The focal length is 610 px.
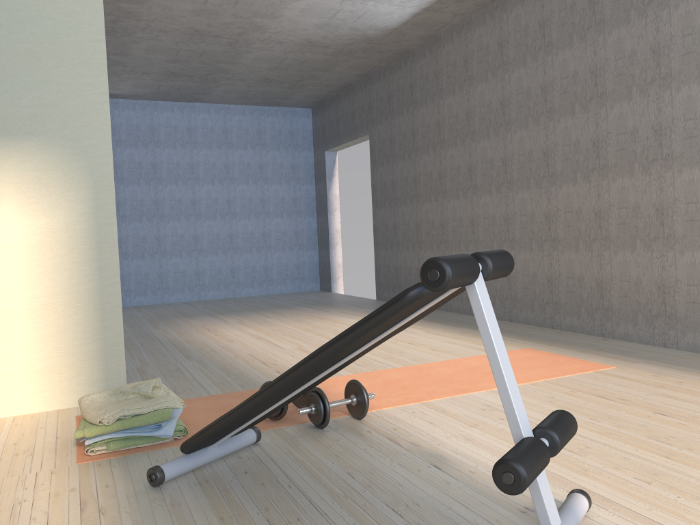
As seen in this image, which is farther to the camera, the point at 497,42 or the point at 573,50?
the point at 497,42

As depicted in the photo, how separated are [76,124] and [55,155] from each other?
0.19 meters

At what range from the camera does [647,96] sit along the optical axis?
3903 millimetres

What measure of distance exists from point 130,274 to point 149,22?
150 inches

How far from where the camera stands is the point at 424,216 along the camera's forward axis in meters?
6.43

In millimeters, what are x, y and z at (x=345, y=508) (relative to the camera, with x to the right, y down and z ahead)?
(-13, 730, 1801)

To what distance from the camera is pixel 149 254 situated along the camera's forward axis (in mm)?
8254

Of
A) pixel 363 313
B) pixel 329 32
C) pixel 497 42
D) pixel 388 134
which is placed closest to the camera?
pixel 497 42

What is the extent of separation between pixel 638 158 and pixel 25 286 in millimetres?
3726

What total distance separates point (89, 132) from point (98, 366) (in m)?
1.20

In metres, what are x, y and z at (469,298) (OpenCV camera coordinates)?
(0.31, 0.09, 1.56)

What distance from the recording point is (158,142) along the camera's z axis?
8271 millimetres

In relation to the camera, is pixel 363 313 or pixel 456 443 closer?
pixel 456 443

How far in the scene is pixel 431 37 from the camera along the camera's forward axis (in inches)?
240

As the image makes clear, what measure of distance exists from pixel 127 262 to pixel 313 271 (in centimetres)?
268

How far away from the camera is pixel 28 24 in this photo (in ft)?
9.74

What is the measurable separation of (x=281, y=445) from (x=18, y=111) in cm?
207

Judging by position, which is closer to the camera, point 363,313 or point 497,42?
point 497,42

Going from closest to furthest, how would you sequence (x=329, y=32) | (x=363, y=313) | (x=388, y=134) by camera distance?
1. (x=329, y=32)
2. (x=363, y=313)
3. (x=388, y=134)

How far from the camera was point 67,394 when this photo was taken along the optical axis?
121 inches

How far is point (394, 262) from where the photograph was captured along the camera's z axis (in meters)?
7.09

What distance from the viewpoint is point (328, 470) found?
210 cm

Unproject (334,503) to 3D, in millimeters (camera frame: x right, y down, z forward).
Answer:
(-47, 730, 1838)
